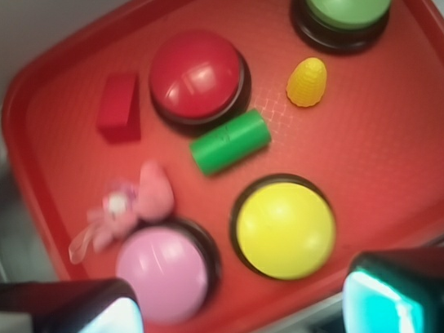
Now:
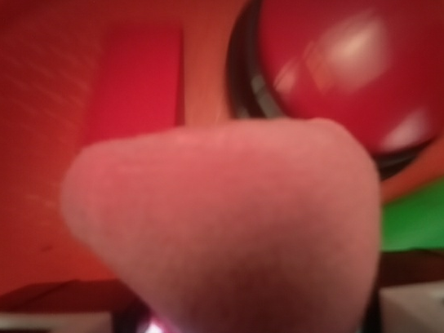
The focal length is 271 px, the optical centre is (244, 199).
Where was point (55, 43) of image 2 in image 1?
[85, 82]
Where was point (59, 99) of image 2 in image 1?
[87, 105]
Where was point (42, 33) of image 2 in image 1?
[80, 77]
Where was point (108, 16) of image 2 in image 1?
[106, 69]
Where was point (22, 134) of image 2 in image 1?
[73, 119]
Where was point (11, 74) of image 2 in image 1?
[67, 95]
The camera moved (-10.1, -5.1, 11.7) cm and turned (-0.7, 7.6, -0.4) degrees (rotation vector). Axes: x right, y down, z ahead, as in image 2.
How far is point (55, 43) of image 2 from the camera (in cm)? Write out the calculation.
Same point in image 1: (85, 82)
Lens distortion: too large to triangulate
Depth by eye ≈ 9.2 cm
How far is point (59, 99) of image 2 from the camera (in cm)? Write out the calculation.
Same point in image 1: (87, 105)
Lens distortion: too large to triangulate
Depth by eye ≈ 9.3 cm
